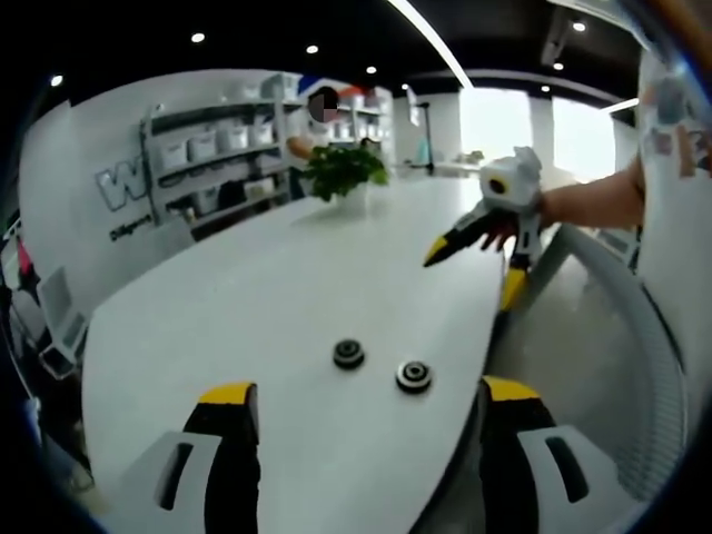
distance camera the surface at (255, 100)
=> Approximately 1.73 m
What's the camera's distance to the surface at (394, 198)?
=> Approximately 1.15 m
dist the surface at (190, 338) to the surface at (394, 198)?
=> Approximately 1.06 m
